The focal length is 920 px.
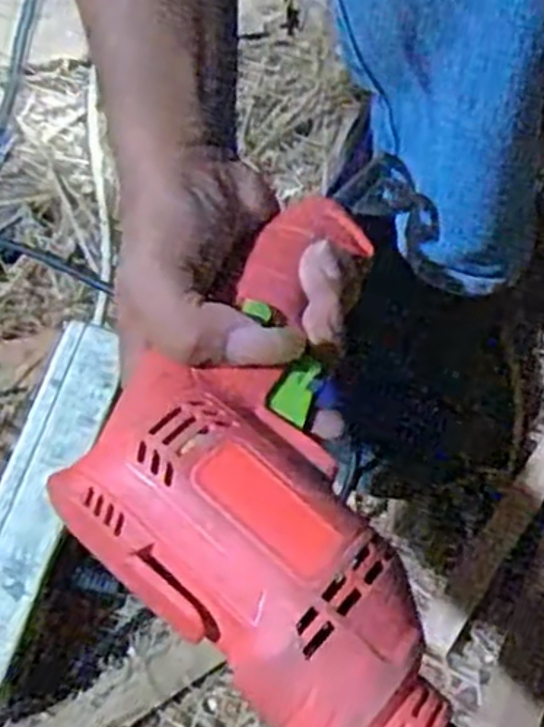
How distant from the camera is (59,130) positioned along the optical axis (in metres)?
0.624

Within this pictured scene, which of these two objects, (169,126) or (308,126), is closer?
(169,126)

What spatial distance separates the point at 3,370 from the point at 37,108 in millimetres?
192

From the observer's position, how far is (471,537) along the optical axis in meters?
0.522

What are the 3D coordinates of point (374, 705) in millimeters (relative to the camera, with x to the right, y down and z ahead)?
(31, 103, 282)

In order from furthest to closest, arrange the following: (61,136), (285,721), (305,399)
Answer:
1. (61,136)
2. (305,399)
3. (285,721)

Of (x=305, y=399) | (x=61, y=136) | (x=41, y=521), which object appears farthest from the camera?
(x=61, y=136)

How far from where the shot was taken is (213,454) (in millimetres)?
310

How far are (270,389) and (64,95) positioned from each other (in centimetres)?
38.0

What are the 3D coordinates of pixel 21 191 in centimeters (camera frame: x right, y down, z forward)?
(-16.2, -11.2, 59.9)

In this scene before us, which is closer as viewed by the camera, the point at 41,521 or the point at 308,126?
the point at 41,521

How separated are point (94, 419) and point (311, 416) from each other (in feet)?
0.616

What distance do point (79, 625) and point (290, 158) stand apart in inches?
13.02

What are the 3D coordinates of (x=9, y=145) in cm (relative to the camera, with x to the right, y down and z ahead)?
(-17.4, -14.6, 61.5)

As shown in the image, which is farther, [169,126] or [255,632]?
[169,126]

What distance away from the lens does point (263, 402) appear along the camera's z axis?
1.127 feet

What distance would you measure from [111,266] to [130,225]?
225mm

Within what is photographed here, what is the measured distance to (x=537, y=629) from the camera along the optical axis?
491 mm

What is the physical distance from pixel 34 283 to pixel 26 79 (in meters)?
0.159

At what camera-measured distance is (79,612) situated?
0.511 meters

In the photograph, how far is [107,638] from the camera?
51.2cm

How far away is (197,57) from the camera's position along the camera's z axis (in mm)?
384

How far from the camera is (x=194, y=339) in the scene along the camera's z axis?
0.326 meters
